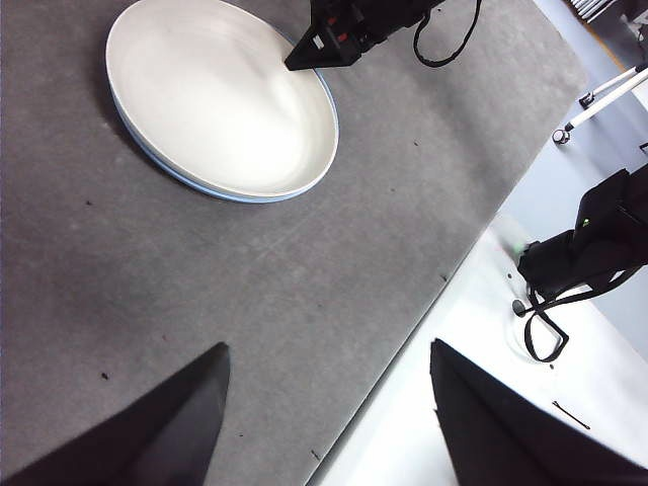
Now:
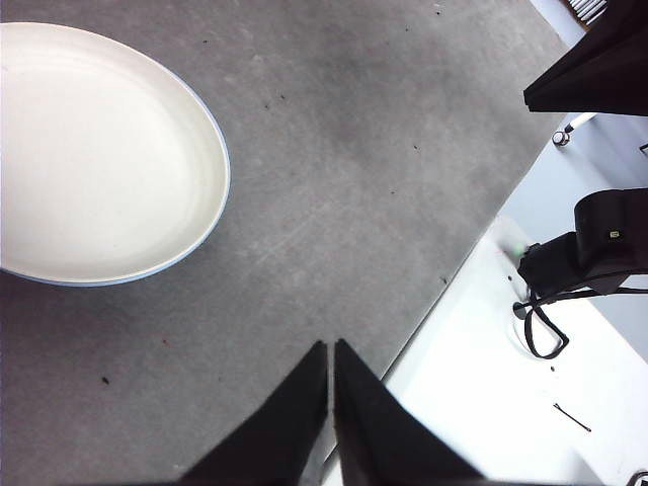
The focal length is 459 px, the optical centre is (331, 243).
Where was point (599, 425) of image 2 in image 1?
[598, 424]
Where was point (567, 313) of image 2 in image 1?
[567, 313]
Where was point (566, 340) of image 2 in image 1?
[566, 337]
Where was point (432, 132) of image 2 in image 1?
[433, 129]
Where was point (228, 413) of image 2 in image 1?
[227, 409]
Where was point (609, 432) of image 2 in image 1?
[607, 430]
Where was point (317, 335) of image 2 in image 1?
[317, 332]
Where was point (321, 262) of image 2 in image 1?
[321, 259]
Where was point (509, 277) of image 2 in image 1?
[509, 275]
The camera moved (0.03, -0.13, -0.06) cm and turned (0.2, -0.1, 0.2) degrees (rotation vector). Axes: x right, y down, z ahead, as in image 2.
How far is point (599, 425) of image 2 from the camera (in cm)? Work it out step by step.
In image 1: (598, 424)
Lens distortion: small
Corrected for the turn = (598, 424) rotated by (-0.2, 0.1, -0.2) degrees = (600, 425)
Shift in x = 600 - 599 = 1 px, too small to triangulate
Depth by eye: about 50.3 cm
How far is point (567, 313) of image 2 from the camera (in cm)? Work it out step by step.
In image 1: (567, 313)
Lens distortion: small
Corrected for the turn = (567, 313) rotated by (-0.2, 0.1, -0.2) degrees = (568, 314)
Shift in x = 568 - 567 = 1 px, too small to triangulate
Depth by eye: about 54.8 cm
